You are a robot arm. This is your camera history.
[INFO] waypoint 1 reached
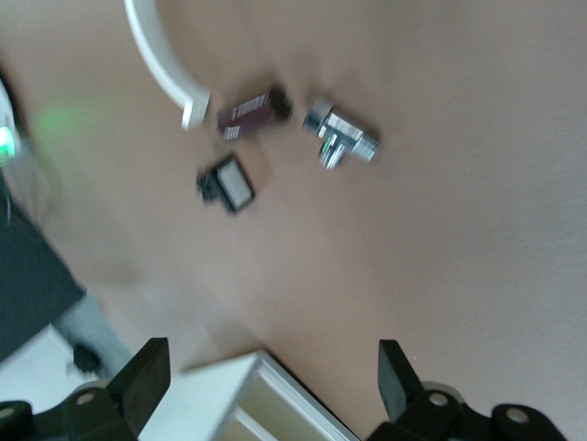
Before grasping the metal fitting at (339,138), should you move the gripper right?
Yes.
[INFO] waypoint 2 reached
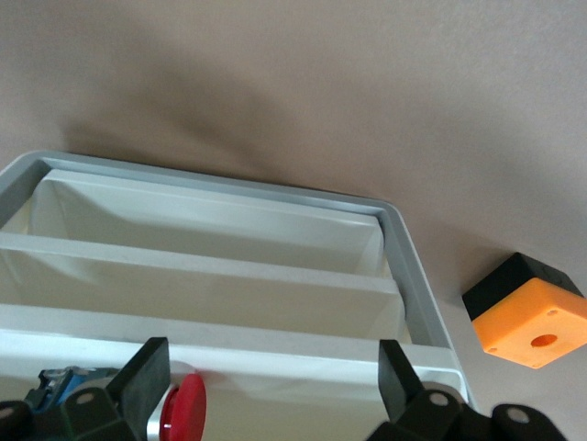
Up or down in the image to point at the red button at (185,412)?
Down.
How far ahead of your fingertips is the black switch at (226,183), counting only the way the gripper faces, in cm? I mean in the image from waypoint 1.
~17.9 cm.
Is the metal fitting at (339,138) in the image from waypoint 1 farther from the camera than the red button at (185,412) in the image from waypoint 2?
Yes.
